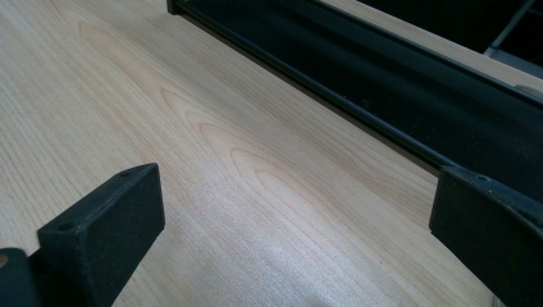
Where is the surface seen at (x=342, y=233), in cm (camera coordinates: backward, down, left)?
(-18.5, 5.3, -4.8)

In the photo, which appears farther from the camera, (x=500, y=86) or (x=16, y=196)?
(x=500, y=86)

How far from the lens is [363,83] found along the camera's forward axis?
28.3 centimetres

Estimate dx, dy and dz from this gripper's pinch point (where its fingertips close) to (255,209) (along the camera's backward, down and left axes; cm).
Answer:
(-7.6, 3.1, 1.9)

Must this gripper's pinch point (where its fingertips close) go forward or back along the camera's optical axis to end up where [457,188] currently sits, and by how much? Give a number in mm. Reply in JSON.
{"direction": "back", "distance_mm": 34}

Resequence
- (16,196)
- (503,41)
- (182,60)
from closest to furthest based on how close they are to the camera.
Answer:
1. (16,196)
2. (182,60)
3. (503,41)

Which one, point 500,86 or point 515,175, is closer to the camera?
point 515,175

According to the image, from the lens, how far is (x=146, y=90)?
0.833 feet

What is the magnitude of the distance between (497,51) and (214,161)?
146.1 cm

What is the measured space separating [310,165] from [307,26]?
226 millimetres

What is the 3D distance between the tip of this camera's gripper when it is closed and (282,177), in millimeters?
97

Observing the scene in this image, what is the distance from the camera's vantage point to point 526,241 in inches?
2.36

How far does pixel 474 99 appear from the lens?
300mm

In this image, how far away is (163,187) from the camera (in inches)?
7.46

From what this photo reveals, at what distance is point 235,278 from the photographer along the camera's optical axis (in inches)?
6.18

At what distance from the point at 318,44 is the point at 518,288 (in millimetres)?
311

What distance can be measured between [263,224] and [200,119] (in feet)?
0.357

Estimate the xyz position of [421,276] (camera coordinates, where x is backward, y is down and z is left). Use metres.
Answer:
(-0.173, 0.077, -0.094)

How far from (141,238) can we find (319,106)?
0.711 ft

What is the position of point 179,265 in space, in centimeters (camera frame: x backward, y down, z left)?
(-15.7, 6.4, 5.2)

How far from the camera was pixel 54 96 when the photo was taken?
0.761ft

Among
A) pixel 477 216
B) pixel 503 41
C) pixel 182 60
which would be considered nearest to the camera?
pixel 477 216

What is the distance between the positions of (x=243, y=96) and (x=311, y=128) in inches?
2.83

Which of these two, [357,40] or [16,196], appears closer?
[16,196]

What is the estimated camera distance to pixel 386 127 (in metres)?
0.245

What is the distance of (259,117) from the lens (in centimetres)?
24.9

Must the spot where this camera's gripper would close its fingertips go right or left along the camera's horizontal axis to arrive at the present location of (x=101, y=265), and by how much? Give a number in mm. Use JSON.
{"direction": "left", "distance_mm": 47}
